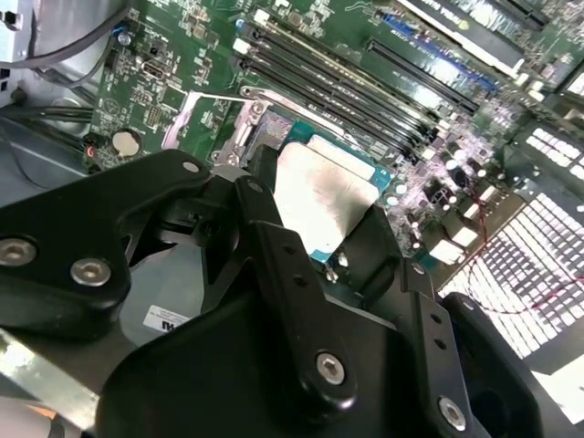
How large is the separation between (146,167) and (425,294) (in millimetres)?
90

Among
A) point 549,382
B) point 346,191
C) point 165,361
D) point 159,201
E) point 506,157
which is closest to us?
point 165,361

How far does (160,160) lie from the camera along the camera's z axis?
0.103 m

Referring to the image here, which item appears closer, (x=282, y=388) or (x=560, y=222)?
(x=282, y=388)

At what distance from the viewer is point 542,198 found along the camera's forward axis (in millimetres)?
249

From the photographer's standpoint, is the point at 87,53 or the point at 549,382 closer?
the point at 549,382

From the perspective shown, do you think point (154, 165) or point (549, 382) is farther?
point (549, 382)

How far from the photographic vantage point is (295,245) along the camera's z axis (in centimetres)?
9.2

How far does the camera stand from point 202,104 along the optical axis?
26.6 cm

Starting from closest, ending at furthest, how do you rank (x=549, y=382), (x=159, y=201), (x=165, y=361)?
(x=165, y=361)
(x=159, y=201)
(x=549, y=382)

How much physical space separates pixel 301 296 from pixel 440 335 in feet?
0.128

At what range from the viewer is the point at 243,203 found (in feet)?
0.337

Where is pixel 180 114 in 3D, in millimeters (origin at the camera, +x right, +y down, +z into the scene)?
(-65, -59, 211)

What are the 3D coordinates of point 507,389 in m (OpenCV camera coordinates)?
(0.054, 0.043, 0.089)

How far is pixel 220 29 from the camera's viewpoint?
0.784ft

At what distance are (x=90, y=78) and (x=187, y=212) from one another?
0.758 ft

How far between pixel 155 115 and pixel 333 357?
254 mm

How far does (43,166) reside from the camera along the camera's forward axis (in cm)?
27.8

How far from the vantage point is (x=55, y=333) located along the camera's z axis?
6.1cm

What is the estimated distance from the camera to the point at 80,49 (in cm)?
20.4

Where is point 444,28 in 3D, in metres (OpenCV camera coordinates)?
(0.074, -0.090, 0.172)

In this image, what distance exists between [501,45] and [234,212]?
16.3cm

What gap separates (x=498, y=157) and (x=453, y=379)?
0.827 feet
